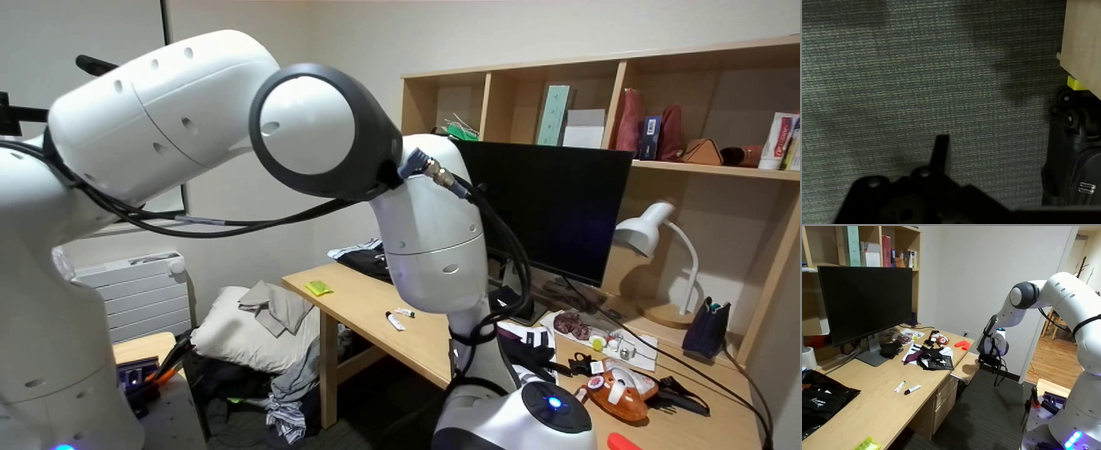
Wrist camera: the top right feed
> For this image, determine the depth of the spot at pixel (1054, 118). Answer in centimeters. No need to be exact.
about 86 cm
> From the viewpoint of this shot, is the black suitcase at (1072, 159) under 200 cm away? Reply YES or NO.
YES
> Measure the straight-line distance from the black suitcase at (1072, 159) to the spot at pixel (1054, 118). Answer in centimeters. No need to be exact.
about 16 cm
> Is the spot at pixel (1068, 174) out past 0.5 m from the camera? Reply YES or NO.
YES
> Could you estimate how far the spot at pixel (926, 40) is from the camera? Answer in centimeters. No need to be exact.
about 79 cm
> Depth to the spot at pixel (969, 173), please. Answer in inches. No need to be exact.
about 39 in
